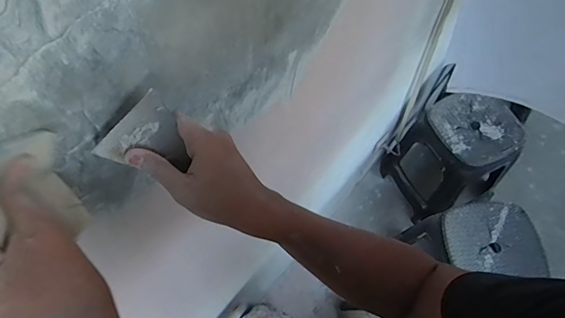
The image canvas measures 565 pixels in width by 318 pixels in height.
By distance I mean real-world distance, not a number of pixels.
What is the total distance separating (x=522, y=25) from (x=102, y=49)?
1.062 m

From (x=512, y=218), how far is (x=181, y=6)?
4.055 feet

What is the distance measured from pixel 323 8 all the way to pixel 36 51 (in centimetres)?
37.2

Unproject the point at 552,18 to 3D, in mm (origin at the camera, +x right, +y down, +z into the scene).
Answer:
(622, -324, 905)

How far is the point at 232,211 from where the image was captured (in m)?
0.363

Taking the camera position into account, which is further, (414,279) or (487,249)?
(487,249)

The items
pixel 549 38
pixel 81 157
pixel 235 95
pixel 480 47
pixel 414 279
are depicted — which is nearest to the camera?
pixel 81 157

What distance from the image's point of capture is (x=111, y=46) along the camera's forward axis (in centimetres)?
29.9

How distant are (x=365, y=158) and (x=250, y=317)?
0.737 meters

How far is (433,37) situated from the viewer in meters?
1.118

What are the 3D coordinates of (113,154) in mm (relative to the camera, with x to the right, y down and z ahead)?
(-147, -4, 341)

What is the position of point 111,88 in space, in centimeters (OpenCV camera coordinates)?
(-14.1, -5.8, 32.3)

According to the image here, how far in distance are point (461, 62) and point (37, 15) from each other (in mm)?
1215

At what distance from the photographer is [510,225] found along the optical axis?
120.7cm

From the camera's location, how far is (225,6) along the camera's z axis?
1.216 ft

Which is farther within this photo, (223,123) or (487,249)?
(487,249)

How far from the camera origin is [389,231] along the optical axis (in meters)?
1.719

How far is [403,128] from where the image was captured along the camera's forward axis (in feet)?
4.939

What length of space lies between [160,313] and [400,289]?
85.3 centimetres

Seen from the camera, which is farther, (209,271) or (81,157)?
(209,271)

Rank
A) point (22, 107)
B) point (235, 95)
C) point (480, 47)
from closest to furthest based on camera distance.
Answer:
point (22, 107), point (235, 95), point (480, 47)

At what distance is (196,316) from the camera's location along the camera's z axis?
3.670 feet

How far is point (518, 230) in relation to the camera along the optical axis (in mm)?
1196
